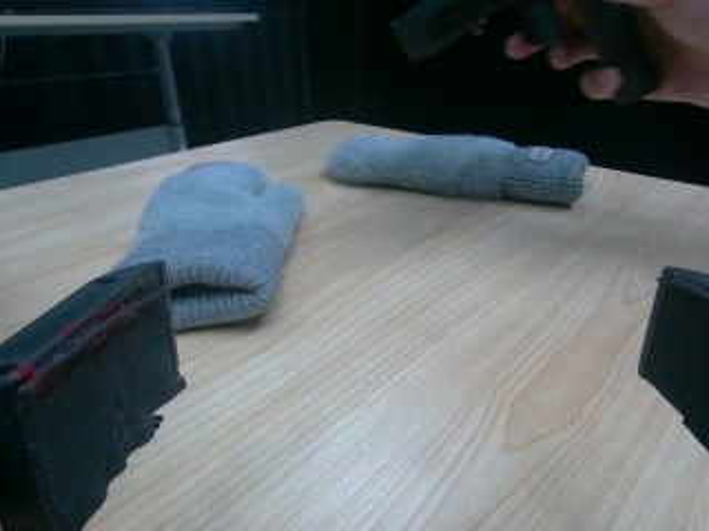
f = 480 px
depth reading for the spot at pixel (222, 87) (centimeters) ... 190.3
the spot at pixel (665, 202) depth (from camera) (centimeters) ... 37.7
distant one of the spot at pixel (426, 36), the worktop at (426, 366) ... spot at pixel (426, 36)
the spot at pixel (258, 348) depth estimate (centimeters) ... 22.0
